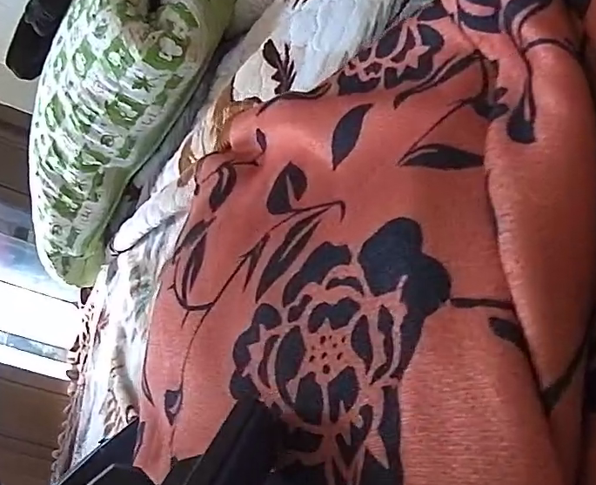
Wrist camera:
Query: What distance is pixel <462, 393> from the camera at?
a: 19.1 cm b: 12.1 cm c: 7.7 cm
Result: c
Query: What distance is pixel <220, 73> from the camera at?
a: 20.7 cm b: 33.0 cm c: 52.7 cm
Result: c
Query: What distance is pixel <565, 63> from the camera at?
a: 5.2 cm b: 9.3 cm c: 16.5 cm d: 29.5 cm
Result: b
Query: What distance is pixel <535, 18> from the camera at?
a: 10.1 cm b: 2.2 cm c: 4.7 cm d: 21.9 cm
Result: a
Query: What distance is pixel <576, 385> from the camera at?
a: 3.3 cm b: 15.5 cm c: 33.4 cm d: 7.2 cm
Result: d
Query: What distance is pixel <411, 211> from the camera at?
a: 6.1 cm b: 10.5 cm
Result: b
